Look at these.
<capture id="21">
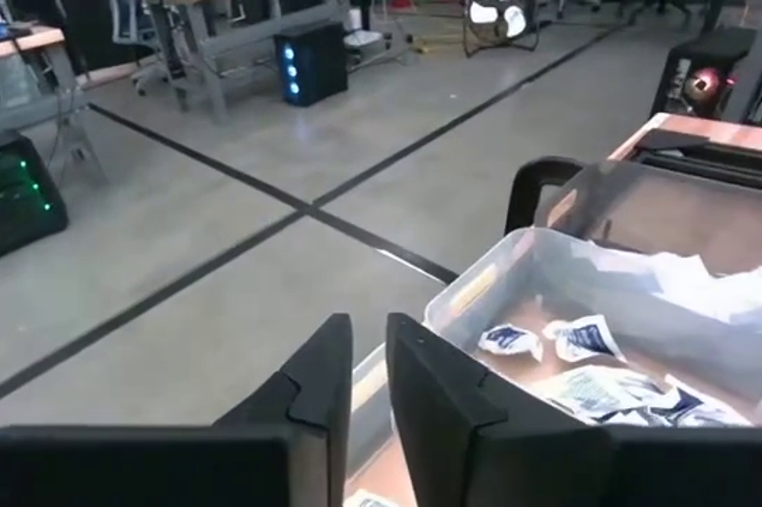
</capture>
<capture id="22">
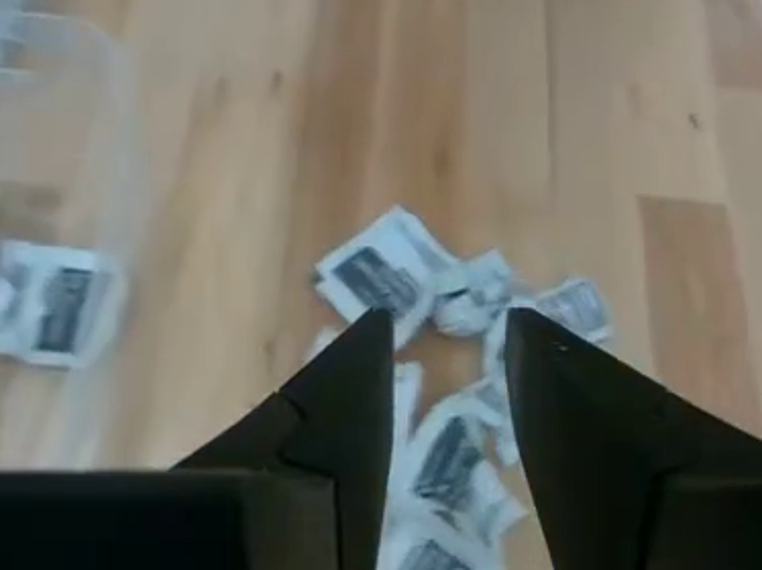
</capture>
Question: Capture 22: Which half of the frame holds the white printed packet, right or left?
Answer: Left

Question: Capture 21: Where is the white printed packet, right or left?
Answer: Right

